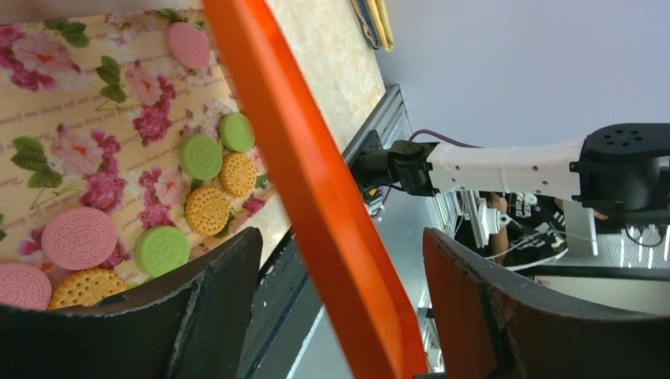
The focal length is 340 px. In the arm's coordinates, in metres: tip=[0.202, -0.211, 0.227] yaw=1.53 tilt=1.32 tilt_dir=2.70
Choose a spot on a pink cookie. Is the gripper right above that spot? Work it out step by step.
Pink cookie: pixel (80, 237)
Going straight down, the gripper lands at: (116, 246)
Error right in the image ≈ -0.024 m
Error up in the image ≈ 0.006 m
Image right, in the arm's axes = (cos(yaw), sin(yaw)) = (cos(1.53), sin(1.53)) = (0.041, 0.999)
Image up, in the arm's axes = (-sin(yaw), cos(yaw)) = (-0.999, 0.041)
Move = error right × image right + error up × image up = -0.024 × (0.041, 0.999) + 0.006 × (-0.999, 0.041) = (-0.007, -0.024) m
Goal = tip + move = (0.202, -0.211) + (-0.007, -0.024) = (0.195, -0.235) m
Length of the move = √((-0.007)² + (-0.024)²) = 0.025 m
Lined up (within 0.02 m)? 0.025 ≥ 0.02, so no
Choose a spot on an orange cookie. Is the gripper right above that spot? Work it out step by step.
Orange cookie: pixel (92, 284)
Going straight down, the gripper lands at: (116, 246)
Error right in the image ≈ -0.013 m
Error up in the image ≈ -0.027 m
Image right, in the arm's axes = (cos(yaw), sin(yaw)) = (cos(1.53), sin(1.53)) = (0.041, 0.999)
Image up, in the arm's axes = (-sin(yaw), cos(yaw)) = (-0.999, 0.041)
Move = error right × image right + error up × image up = -0.013 × (0.041, 0.999) + (-0.027) × (-0.999, 0.041) = (0.026, -0.014) m
Goal = tip + move = (0.202, -0.211) + (0.026, -0.014) = (0.228, -0.225) m
Length of the move = √(0.026² + (-0.014)²) = 0.030 m
Lined up (within 0.02 m)? 0.030 ≥ 0.02, so no
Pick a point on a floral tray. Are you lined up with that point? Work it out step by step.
Floral tray: pixel (103, 106)
Going straight down, the gripper lands at: (116, 246)
Error right in the image ≈ -0.022 m
Error up in the image ≈ 0.108 m
Image right, in the arm's axes = (cos(yaw), sin(yaw)) = (cos(1.53), sin(1.53)) = (0.041, 0.999)
Image up, in the arm's axes = (-sin(yaw), cos(yaw)) = (-0.999, 0.041)
Move = error right × image right + error up × image up = -0.022 × (0.041, 0.999) + 0.108 × (-0.999, 0.041) = (-0.109, -0.018) m
Goal = tip + move = (0.202, -0.211) + (-0.109, -0.018) = (0.093, -0.229) m
Length of the move = √((-0.109)² + (-0.018)²) = 0.110 m
Lined up (within 0.02 m)? 0.110 ≥ 0.02, so no
